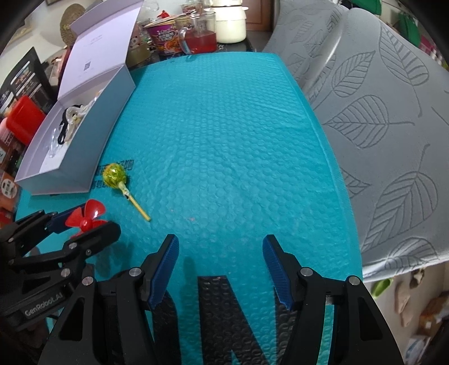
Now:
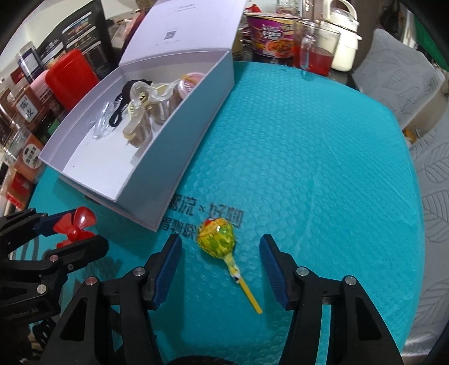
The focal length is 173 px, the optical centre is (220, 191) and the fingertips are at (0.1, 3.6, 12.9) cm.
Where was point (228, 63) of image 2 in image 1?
[124, 73]
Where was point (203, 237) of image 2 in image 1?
[104, 176]
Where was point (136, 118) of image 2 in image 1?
[70, 130]
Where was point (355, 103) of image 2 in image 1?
[236, 61]
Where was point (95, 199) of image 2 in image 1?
[55, 191]
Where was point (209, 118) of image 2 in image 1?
[115, 115]
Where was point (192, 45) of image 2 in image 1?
[102, 69]
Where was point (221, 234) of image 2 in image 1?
[111, 169]
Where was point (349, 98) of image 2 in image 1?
[231, 60]
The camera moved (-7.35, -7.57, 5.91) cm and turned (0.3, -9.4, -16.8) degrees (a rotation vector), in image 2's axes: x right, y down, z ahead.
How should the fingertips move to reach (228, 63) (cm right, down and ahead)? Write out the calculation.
Match in image 1: (124, 73)
Lens distortion: too large to triangulate
Estimated depth ~ 17.3 cm
Right of the camera ~ 0.9 cm
Down from the camera ~ -16.0 cm
Offset = (right, down, depth) - fingertips = (0.9, -16.0, 17.3) - (0.1, 3.6, 12.9) = (0.8, -19.6, 4.4) cm
Would the fingertips close on that exact spot? no
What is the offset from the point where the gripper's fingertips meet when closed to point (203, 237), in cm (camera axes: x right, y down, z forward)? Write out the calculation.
Match in image 1: (104, 176)
Lens distortion: too large to triangulate
Estimated depth ~ 10.9 cm
Right of the camera = (x - centre x) * depth / focal length = (203 - 220) * 10.9 / 173 = -1.1 cm
Down from the camera = (y - centre y) * depth / focal length = (237 - 191) * 10.9 / 173 = 2.9 cm
Offset = (right, down, depth) - fingertips = (-1.1, 2.9, 10.9) - (0.1, 3.6, 12.9) = (-1.2, -0.7, -2.0) cm
Would the fingertips close on that exact spot? maybe
